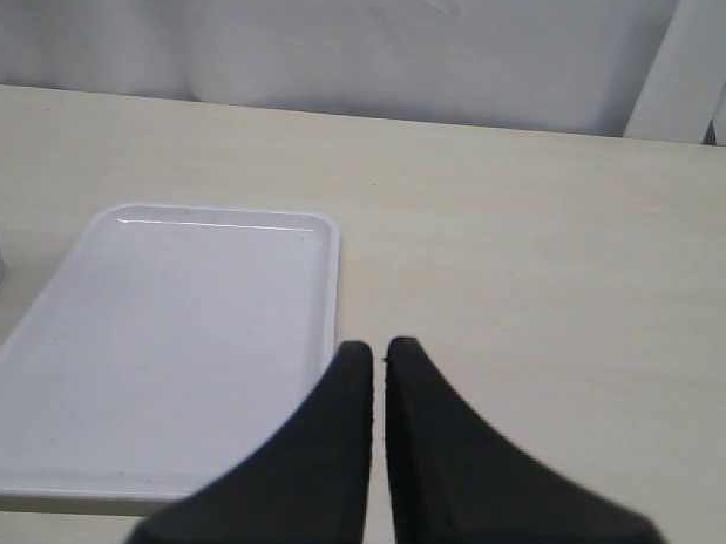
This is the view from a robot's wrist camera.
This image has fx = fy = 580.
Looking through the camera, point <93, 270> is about 44.0 cm away.
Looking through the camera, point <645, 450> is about 34.9 cm away.
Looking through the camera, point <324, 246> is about 48.2 cm away.
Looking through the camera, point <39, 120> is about 64.0 cm away.
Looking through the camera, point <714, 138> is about 70.1 cm away.
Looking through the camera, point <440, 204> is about 55.9 cm away.
